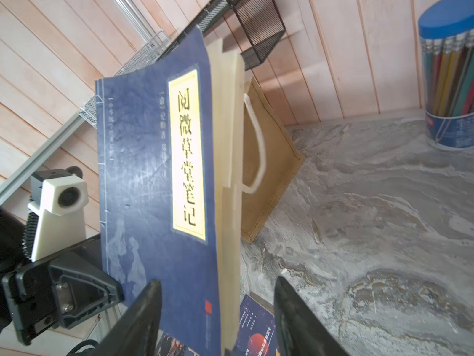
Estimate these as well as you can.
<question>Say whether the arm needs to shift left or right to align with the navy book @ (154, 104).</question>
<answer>left</answer>
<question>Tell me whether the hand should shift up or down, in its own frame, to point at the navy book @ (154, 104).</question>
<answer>up</answer>
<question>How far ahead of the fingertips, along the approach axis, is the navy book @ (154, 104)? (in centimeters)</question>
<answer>8.6</answer>
